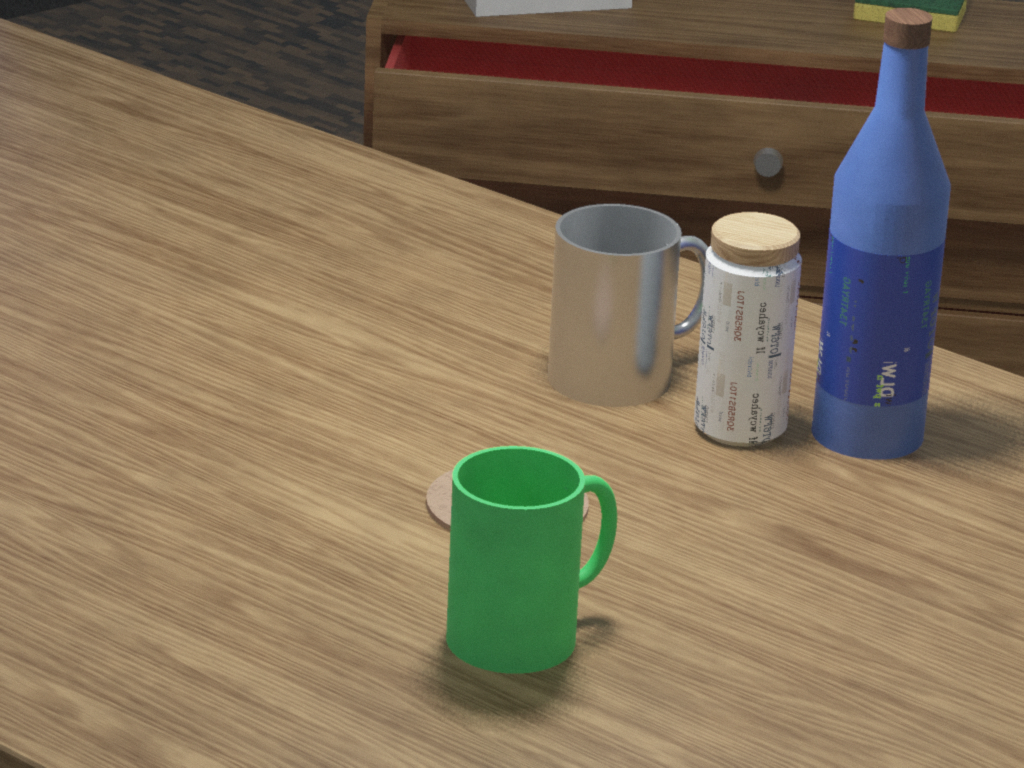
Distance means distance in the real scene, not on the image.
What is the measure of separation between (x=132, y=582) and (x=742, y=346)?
44.1cm

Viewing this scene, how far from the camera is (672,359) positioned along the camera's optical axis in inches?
94.15

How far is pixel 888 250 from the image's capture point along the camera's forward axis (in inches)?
88.20

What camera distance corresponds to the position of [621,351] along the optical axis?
2.344 meters

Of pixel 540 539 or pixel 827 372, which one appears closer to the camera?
pixel 540 539

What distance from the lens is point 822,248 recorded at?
340.5 cm

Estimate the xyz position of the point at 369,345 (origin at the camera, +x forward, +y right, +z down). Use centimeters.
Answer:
(243.1, -10.0, -2.7)

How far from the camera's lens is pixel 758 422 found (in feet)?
7.561

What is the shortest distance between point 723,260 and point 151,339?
16.77 inches

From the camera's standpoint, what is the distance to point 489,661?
2045 millimetres

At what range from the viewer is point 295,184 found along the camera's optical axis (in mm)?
2678

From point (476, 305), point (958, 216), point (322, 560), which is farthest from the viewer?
point (958, 216)

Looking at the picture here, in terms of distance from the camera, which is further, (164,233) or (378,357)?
(164,233)

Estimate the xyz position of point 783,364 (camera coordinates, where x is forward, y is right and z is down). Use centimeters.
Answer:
(229.5, 18.0, -1.3)

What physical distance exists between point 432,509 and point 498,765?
0.293 meters

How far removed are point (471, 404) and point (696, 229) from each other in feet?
3.567

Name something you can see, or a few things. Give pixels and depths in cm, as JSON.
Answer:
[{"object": "bottle", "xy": [884, 263], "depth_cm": 224.4}, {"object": "jar", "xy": [748, 329], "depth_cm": 227.2}]

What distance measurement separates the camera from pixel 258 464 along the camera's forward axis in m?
2.266
